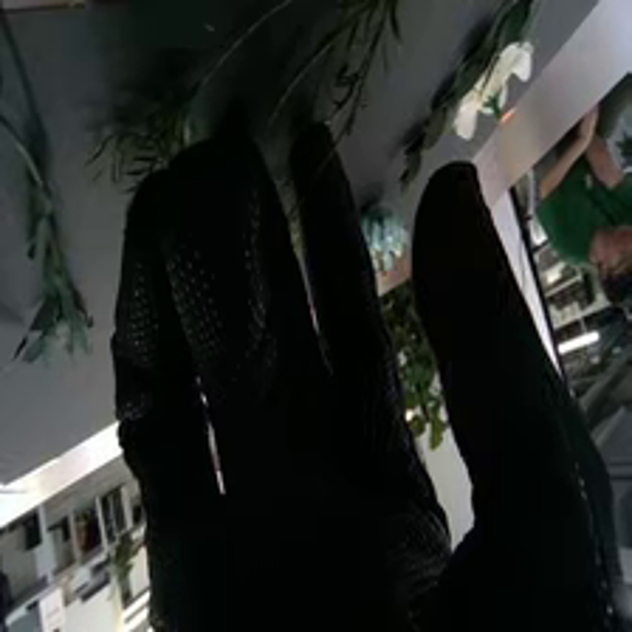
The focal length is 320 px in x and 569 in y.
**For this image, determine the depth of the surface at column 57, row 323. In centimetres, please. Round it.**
Roughly 14 cm from the viewpoint.

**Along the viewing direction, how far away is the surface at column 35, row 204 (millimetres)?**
The depth is 102 mm.

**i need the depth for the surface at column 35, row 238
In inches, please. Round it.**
About 4 in from the camera.

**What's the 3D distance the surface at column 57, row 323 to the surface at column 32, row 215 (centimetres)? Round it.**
Close to 5 cm.

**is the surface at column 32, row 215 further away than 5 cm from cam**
Yes.

